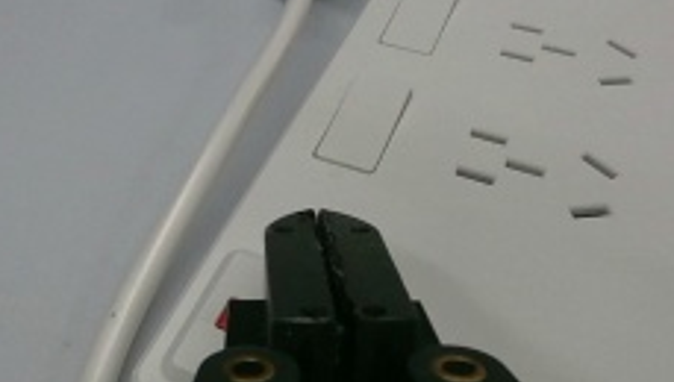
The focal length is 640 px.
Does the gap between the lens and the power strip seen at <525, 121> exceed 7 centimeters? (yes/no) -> yes
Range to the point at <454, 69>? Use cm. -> 16.2 centimeters
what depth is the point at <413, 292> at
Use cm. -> 11.8 centimeters
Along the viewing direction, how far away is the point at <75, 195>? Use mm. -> 161 millimeters
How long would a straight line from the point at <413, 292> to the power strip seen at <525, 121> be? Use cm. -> 5.5 centimeters
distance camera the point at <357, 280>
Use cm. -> 8.1 centimeters
